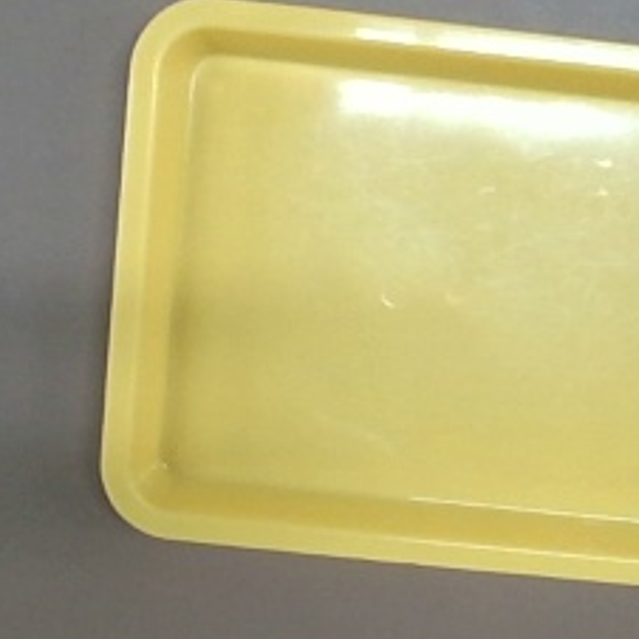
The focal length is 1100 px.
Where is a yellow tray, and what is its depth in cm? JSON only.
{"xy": [453, 303], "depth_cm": 56.0}
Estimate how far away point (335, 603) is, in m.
0.581
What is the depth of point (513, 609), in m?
0.583
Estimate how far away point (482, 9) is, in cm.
53.6
